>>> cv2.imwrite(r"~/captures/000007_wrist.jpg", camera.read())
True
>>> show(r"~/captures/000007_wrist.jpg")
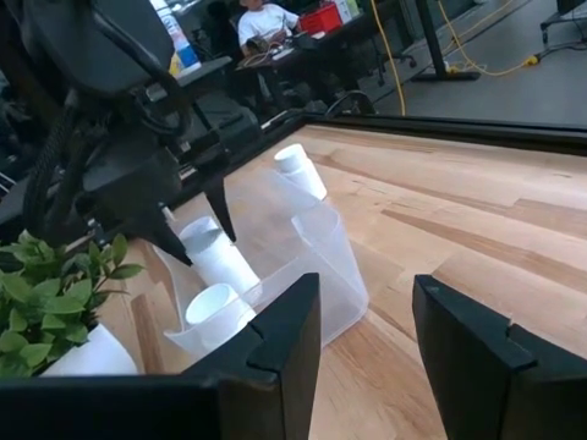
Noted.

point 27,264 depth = 31 centimetres
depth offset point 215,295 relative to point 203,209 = -39 centimetres
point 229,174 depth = 77 centimetres
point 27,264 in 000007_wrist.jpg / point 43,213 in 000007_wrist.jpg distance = 4 centimetres
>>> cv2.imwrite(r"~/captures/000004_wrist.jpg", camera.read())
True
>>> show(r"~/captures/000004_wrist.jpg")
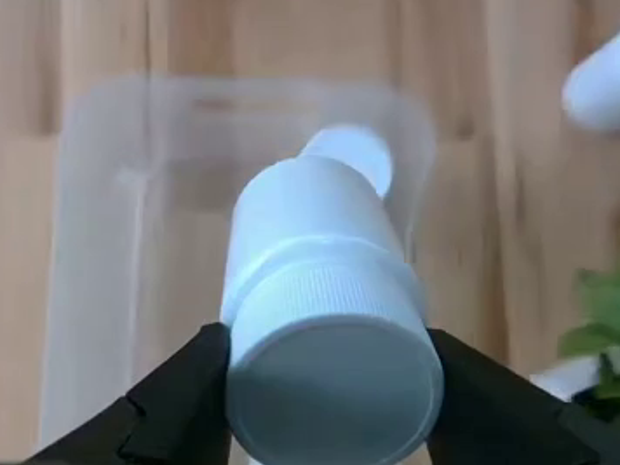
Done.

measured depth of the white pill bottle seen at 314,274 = 9 centimetres
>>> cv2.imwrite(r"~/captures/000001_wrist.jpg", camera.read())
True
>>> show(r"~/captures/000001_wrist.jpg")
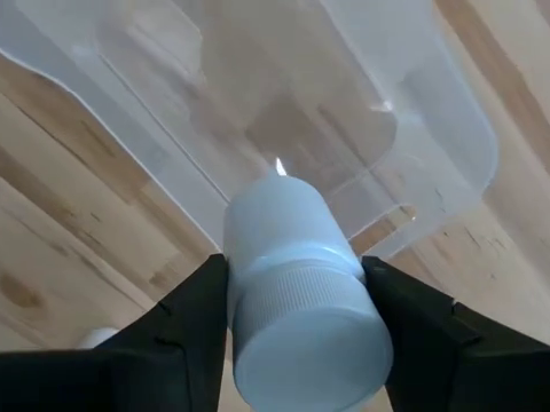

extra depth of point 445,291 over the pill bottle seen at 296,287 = 21 centimetres
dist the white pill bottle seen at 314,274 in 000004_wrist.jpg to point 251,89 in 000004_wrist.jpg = 22 centimetres
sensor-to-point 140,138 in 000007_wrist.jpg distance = 27 centimetres
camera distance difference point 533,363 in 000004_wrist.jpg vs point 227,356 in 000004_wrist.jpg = 19 centimetres
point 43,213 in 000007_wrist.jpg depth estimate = 31 centimetres
